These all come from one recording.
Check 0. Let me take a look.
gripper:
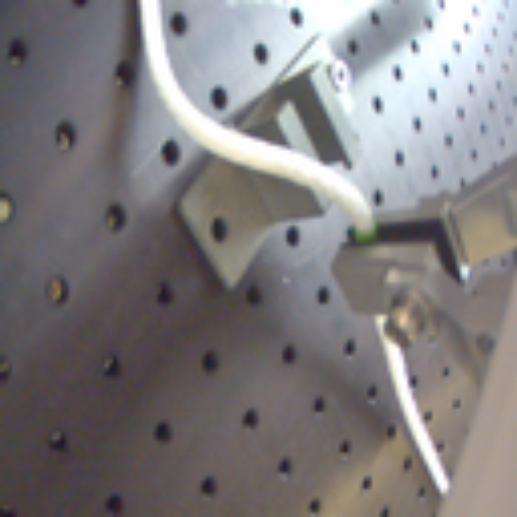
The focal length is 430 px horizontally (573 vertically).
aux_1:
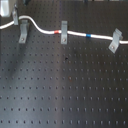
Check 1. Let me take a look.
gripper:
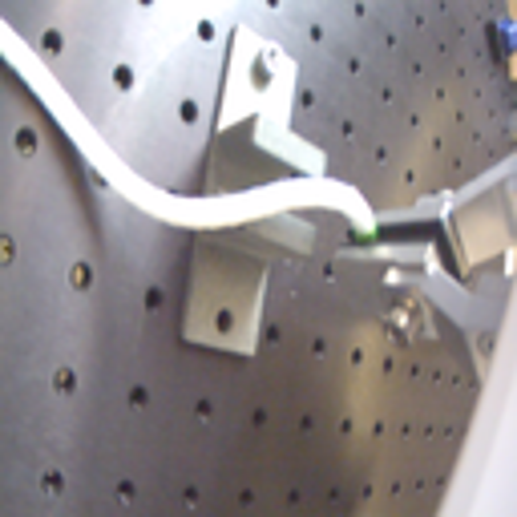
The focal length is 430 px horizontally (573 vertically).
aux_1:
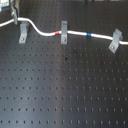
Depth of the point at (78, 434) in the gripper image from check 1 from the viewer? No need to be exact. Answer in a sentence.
The depth of the point at (78, 434) in the gripper image from check 1 is 5 in.
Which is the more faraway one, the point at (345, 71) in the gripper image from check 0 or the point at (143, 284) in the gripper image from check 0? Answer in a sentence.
Comparing how far the point at (345, 71) in the gripper image from check 0 and the point at (143, 284) in the gripper image from check 0 are from the camera, the farther is the point at (345, 71) in the gripper image from check 0.
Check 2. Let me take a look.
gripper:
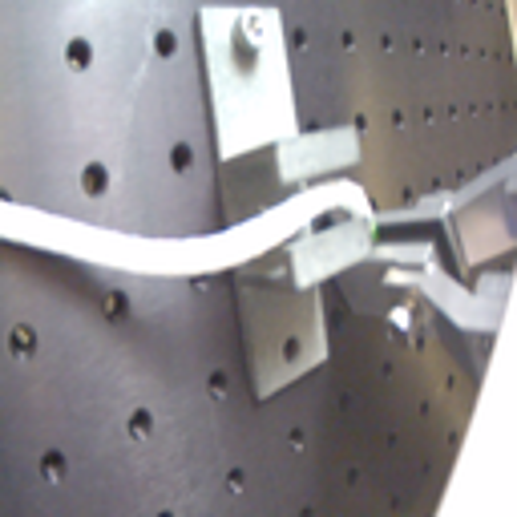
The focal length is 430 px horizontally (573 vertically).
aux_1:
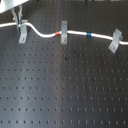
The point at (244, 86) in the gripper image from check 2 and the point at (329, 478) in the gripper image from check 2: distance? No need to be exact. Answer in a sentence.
Measured point to point, the point at (244, 86) in the gripper image from check 2 and the point at (329, 478) in the gripper image from check 2 are 4 in apart.
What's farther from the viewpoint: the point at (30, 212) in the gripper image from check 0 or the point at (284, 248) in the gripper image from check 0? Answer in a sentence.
Between the point at (30, 212) in the gripper image from check 0 and the point at (284, 248) in the gripper image from check 0, the one lying at greater depth is the point at (284, 248) in the gripper image from check 0.
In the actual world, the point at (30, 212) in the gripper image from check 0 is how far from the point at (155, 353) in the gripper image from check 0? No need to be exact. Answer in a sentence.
Between the point at (30, 212) in the gripper image from check 0 and the point at (155, 353) in the gripper image from check 0, the distance is 2 in.
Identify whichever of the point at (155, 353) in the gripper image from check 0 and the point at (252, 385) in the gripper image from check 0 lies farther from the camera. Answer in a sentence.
Comparing the point at (252, 385) in the gripper image from check 0 and the point at (155, 353) in the gripper image from check 0, the more distant object is the point at (252, 385) in the gripper image from check 0.
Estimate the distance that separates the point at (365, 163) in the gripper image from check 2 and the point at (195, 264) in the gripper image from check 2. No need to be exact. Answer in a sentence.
The 3D distance between the point at (365, 163) in the gripper image from check 2 and the point at (195, 264) in the gripper image from check 2 comes to 3 in.
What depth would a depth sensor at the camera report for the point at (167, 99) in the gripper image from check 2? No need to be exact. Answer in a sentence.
The point at (167, 99) in the gripper image from check 2 sits 4 in from the camera.
